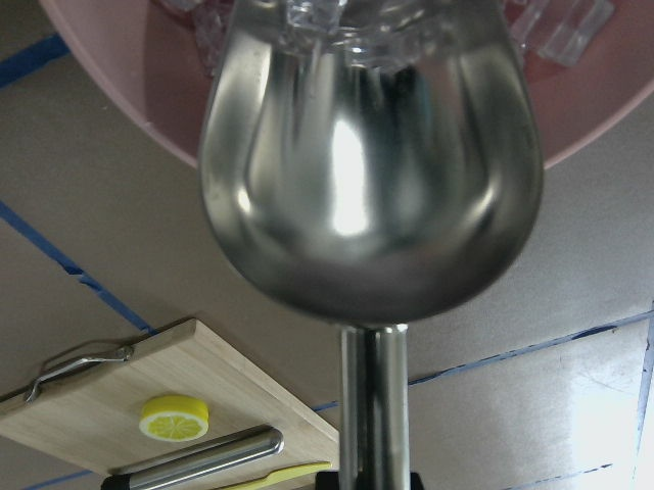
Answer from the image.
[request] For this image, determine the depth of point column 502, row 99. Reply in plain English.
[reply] The z-distance from the camera to point column 502, row 99 is 11.5 centimeters.
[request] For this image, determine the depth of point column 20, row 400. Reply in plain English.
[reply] The z-distance from the camera to point column 20, row 400 is 41.2 centimeters.
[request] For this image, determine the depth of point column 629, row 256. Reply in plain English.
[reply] The z-distance from the camera to point column 629, row 256 is 36.7 centimeters.
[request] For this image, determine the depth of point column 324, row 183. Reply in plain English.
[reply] The z-distance from the camera to point column 324, row 183 is 10.3 centimeters.
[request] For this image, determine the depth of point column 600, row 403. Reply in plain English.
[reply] The z-distance from the camera to point column 600, row 403 is 54.9 centimeters.
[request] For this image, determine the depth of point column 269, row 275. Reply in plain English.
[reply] The z-distance from the camera to point column 269, row 275 is 10.6 centimeters.
